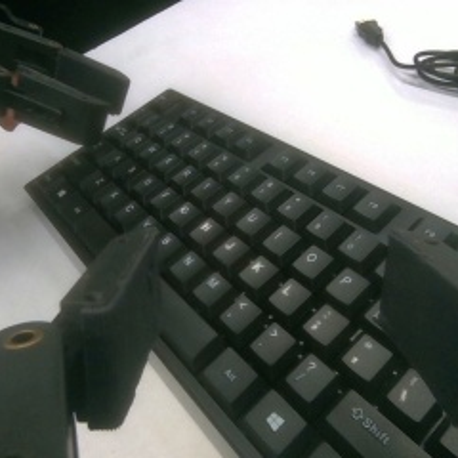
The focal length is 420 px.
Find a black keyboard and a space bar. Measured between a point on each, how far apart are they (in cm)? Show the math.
Black keyboard: at (275, 348), depth ≈ 15.7 cm
Space bar: at (193, 340), depth ≈ 16.9 cm
Gap across the image ≈ 3.2 cm
Depth gap = 16.9 - 15.7 = 1.2 cm
Total distance = √(gap across the image² + depth gap²) = √(3.2² + 1.2²) = 3.4 cm
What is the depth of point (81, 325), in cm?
6.7
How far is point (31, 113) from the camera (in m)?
0.189
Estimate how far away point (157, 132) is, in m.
0.271
